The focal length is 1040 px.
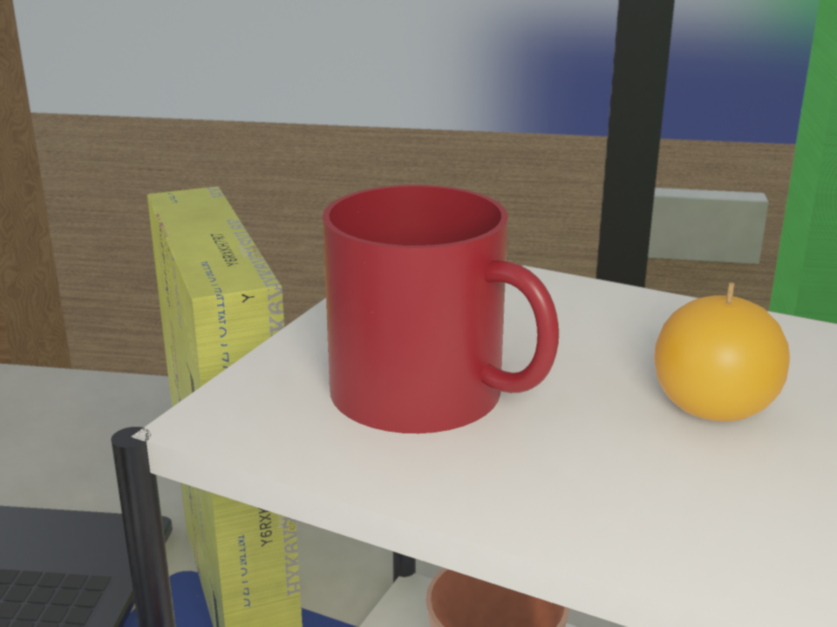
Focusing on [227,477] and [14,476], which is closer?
[227,477]

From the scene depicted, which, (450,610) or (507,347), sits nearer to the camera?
(507,347)

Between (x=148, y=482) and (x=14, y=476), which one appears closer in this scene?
(x=148, y=482)

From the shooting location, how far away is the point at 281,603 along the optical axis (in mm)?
720

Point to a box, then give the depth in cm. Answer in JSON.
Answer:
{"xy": [201, 341], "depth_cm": 61.8}

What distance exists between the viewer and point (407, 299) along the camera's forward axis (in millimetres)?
461

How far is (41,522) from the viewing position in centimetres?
89.5

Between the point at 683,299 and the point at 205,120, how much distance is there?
4.80 m

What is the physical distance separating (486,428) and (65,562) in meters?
0.50

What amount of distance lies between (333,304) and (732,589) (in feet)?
0.70

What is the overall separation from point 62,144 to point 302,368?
4.61 metres

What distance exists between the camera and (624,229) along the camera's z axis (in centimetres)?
288.5

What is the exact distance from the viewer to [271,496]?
0.46 metres

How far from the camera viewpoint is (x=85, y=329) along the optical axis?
10.017 feet

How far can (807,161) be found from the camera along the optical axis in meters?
2.01

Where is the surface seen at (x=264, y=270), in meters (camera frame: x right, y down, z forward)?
(-0.095, -0.027, 0.643)

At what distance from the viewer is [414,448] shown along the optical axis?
0.48 meters

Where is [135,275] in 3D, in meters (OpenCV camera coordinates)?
(-0.929, -0.125, 3.415)
